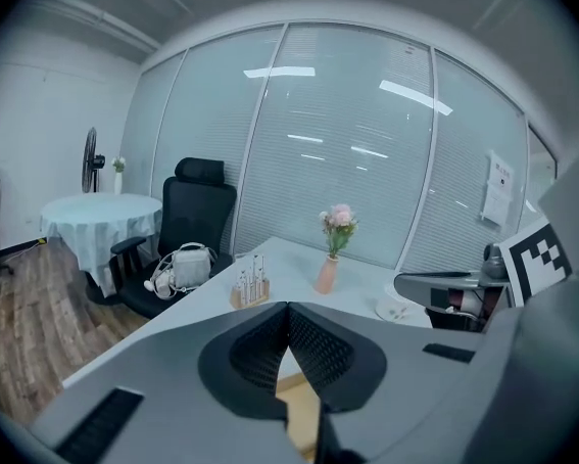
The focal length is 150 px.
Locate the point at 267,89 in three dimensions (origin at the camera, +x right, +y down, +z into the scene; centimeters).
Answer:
(-15.0, -94.1, 78.6)

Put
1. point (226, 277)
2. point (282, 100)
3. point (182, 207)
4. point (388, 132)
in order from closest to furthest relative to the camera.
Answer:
point (226, 277) < point (388, 132) < point (282, 100) < point (182, 207)

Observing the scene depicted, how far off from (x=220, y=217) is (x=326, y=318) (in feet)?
3.241

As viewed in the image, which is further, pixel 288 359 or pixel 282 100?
pixel 282 100

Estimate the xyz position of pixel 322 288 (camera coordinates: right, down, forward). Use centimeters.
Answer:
(10.9, 19.1, 49.4)

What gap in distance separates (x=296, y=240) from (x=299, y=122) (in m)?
0.728

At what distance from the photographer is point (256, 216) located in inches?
38.99

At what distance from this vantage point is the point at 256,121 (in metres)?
0.850

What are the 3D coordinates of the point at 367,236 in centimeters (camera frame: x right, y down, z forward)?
(45.5, 2.9, 84.6)

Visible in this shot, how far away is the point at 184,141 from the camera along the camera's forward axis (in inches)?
40.13

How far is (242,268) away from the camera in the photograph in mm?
351

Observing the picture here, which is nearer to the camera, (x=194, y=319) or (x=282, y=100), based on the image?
(x=194, y=319)

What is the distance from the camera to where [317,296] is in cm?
47.6

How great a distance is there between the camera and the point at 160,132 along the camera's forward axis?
3.507 feet

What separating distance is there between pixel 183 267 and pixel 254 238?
18.84 inches

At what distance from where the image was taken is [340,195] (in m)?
0.836

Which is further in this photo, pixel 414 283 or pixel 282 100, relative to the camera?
pixel 282 100

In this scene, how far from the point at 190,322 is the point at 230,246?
2.770 ft

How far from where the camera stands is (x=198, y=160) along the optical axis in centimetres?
89.3

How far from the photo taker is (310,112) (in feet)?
2.515

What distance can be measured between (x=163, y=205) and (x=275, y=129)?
0.894 meters

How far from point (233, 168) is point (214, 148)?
0.232 m

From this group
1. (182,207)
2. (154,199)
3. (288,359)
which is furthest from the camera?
(154,199)
